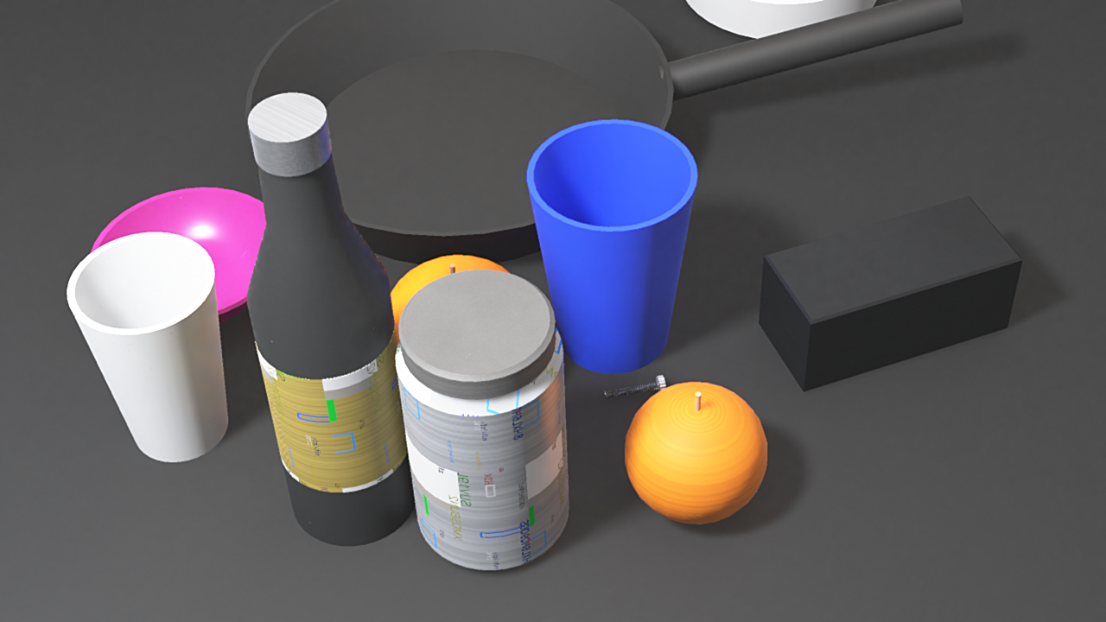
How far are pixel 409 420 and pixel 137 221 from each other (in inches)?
10.84

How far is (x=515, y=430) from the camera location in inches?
28.42

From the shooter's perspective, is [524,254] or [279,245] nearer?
[279,245]

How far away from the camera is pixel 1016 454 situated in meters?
0.831

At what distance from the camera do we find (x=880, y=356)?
0.865 metres

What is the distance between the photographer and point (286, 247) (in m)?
0.690

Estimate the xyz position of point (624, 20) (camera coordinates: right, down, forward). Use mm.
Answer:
(42, -171, 1017)

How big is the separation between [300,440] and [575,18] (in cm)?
38.8

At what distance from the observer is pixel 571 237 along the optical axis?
80.1 centimetres

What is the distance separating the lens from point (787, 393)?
2.833ft

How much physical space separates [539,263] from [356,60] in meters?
0.201

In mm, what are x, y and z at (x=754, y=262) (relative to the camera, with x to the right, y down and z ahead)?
(109, -26, 931)

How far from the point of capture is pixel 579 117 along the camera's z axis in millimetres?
1016

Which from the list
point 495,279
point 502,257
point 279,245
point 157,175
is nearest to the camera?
point 279,245

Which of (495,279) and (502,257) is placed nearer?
(495,279)

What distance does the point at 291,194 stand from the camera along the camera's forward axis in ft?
2.200

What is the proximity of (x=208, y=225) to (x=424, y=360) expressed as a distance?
0.939ft
